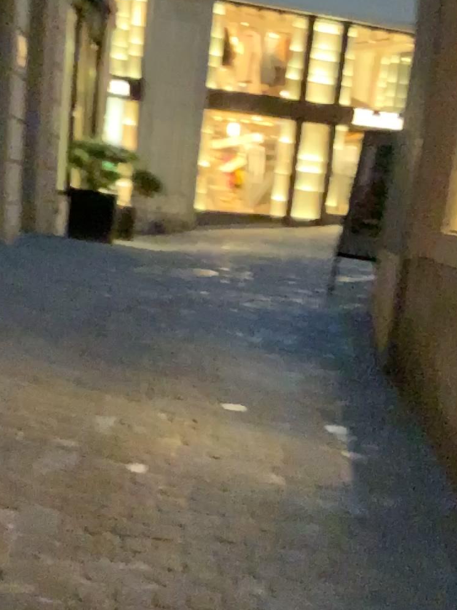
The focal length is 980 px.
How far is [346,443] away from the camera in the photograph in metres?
3.98

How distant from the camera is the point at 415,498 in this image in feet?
11.3

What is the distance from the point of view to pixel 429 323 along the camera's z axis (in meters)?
4.22

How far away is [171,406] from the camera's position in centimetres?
425

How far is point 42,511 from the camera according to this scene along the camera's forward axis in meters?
3.07

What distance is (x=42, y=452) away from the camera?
11.7 ft

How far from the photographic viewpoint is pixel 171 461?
3622 mm
